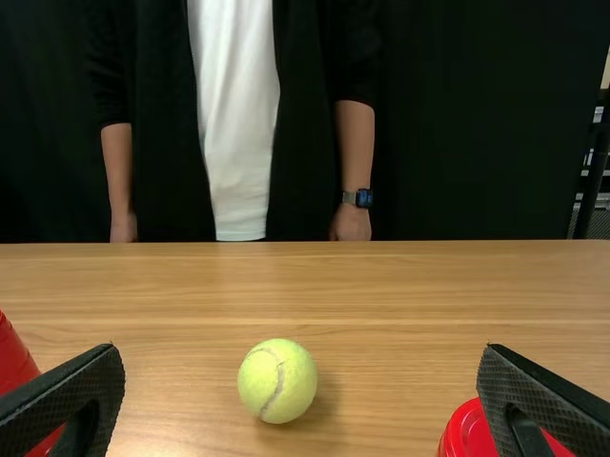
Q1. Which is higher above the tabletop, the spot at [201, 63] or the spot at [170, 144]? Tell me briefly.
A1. The spot at [201, 63] is higher.

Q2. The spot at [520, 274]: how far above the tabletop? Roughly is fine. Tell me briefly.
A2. It's 0 mm up.

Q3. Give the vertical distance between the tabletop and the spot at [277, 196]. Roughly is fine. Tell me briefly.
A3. Its height is 70 mm.

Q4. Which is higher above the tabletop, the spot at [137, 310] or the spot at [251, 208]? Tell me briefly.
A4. It's the spot at [251, 208].

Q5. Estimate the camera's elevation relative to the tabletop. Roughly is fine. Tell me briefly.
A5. The camera is at 262 mm.

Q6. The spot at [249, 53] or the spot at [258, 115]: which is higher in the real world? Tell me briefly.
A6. The spot at [249, 53] is higher.

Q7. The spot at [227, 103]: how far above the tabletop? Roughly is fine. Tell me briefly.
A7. It's 234 mm up.

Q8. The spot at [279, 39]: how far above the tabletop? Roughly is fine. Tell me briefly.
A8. It's 327 mm up.

